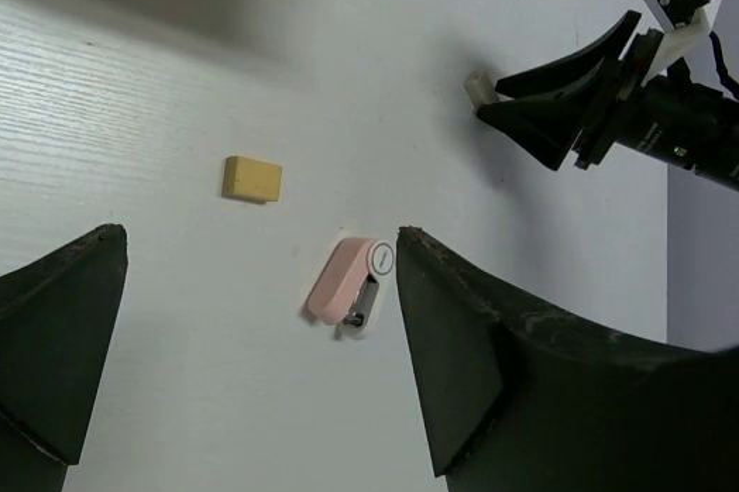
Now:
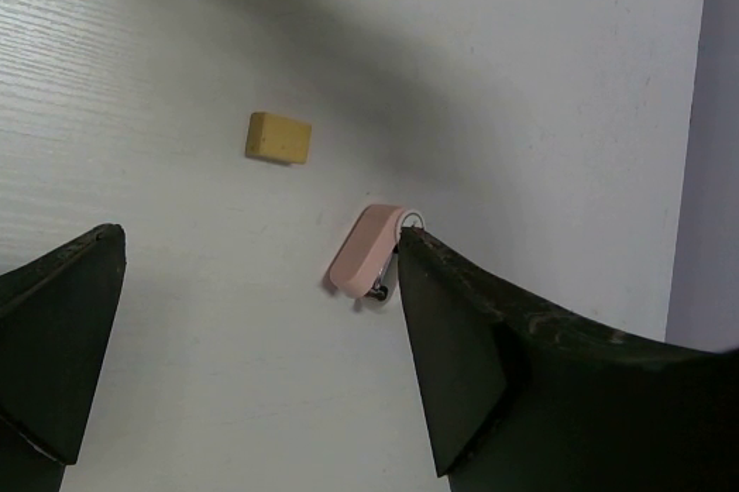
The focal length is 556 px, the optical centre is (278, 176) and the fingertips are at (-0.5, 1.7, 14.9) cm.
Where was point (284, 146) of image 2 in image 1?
[258, 185]
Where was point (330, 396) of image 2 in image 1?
[315, 421]
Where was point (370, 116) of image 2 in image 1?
[338, 157]
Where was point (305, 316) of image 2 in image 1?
[286, 344]
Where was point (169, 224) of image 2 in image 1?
[154, 259]
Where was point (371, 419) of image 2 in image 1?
[356, 443]
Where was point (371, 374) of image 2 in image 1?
[354, 399]
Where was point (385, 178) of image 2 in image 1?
[357, 213]
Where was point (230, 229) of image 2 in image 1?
[211, 262]
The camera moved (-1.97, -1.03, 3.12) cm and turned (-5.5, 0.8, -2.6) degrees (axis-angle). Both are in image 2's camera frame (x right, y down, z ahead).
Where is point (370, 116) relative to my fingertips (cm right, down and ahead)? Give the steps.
Same point in image 1: (338, 157)
Lens distortion: small
Without the rotation = (338, 157) rotated by (5.5, -0.8, 2.6) degrees = (333, 106)
Disparity in x = 333 - 370 = -37 px
Pixels from centre = 333 - 278 = 55 px
Depth = (focal length × move right - pixels from centre × move ahead) / disparity = (556 × (-1.97) - 55 × 3.12) / (-37) = (-1095.32 - 171.6) / (-37) = -1266.92 / (-37) = 34.2 cm
Right of the camera = (x - centre x) × depth / focal length = (370 - 278) × 34.2 / 556 = 5.7 cm
Down from the camera = (y - centre y) × depth / focal length = (116 - 176) × 34.2 / 556 = -3.7 cm
Offset = (right, down, depth) - fingertips = (5.7, -3.7, 34.2) - (-0.5, 1.7, 14.9) = (6.2, -5.4, 19.3) cm
Is that point where the fingertips would close? no
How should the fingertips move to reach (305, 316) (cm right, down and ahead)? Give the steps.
Same point in image 1: (286, 344)
Lens distortion: small
Without the rotation = (286, 344) rotated by (5.5, -0.8, 2.6) degrees = (272, 287)
Disparity in x = 272 - 305 = -33 px
Pixels from centre = 272 - 278 = -6 px
Depth = (focal length × move right - pixels from centre × move ahead) / disparity = (556 × (-1.97) - (-6) × 3.12) / (-33) = (-1095.32 - (-18.72)) / (-33) = -1076.6 / (-33) = 32.6 cm
Right of the camera = (x - centre x) × depth / focal length = (305 - 278) × 32.6 / 556 = 1.6 cm
Down from the camera = (y - centre y) × depth / focal length = (316 - 176) × 32.6 / 556 = 8.2 cm
Offset = (right, down, depth) - fingertips = (1.6, 8.2, 32.6) - (-0.5, 1.7, 14.9) = (2.1, 6.5, 17.7) cm
Is that point where the fingertips would close? no
